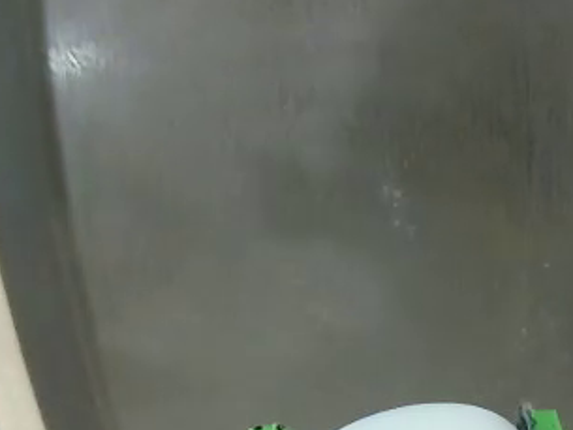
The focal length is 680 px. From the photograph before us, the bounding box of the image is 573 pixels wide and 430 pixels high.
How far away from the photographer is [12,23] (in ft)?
0.848

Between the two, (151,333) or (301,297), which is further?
(151,333)

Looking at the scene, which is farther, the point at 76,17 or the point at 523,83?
the point at 76,17

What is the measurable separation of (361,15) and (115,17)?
0.096m

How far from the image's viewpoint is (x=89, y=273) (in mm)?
298

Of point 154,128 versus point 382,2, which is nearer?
point 382,2

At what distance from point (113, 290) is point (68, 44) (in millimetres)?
108

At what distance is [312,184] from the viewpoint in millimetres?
253

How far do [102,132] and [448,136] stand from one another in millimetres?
137

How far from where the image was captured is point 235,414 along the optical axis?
0.301 meters

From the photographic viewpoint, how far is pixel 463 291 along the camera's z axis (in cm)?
24.8

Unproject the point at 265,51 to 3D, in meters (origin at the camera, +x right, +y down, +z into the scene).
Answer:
(-0.008, -0.059, 0.242)

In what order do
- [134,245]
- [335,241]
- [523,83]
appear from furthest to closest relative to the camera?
[134,245] > [335,241] > [523,83]

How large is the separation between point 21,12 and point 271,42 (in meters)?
0.108

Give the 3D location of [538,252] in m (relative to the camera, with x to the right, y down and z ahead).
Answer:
(0.090, 0.012, 0.234)

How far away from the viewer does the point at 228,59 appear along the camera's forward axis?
24.7 cm

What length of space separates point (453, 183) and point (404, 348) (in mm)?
71

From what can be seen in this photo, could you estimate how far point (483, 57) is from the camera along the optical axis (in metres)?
0.219

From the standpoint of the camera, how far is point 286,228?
0.859ft

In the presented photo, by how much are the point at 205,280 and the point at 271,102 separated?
8.0cm

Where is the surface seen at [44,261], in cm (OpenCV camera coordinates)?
(-10.8, 1.8, 29.2)

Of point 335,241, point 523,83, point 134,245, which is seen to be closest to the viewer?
point 523,83

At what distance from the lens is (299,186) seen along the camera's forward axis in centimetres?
25.4
